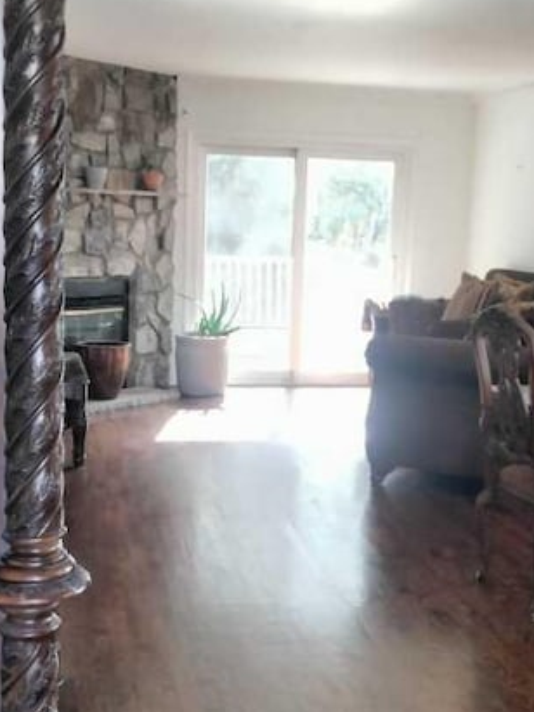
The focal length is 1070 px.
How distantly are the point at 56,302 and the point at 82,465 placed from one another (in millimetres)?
4470

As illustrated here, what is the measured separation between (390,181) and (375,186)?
14cm

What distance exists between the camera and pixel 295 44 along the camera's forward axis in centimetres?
638

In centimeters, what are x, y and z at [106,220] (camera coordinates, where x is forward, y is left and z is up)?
(786, 117, 99)

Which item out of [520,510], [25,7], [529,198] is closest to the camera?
[25,7]

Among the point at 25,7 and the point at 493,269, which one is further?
the point at 493,269

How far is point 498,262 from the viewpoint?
821 centimetres

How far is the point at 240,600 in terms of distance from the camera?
12.6 feet

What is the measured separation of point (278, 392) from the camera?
837 centimetres

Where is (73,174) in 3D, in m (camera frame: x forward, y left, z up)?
(7.72, 1.39, 1.30)

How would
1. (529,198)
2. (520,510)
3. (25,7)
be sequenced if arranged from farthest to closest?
(529,198) → (520,510) → (25,7)

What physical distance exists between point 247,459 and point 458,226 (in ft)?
11.9

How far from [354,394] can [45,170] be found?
6993 millimetres

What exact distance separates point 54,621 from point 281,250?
279 inches

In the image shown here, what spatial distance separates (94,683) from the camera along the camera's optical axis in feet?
10.3

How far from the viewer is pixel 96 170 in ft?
25.0

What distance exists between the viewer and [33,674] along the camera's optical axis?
1.57m

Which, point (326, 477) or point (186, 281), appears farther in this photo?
point (186, 281)

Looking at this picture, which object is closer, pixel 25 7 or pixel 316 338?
pixel 25 7

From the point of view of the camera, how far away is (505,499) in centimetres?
469

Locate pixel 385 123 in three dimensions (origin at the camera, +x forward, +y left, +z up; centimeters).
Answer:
(859, -96, 186)

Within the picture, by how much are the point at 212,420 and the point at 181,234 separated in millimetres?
1737

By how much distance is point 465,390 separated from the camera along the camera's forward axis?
5301 mm
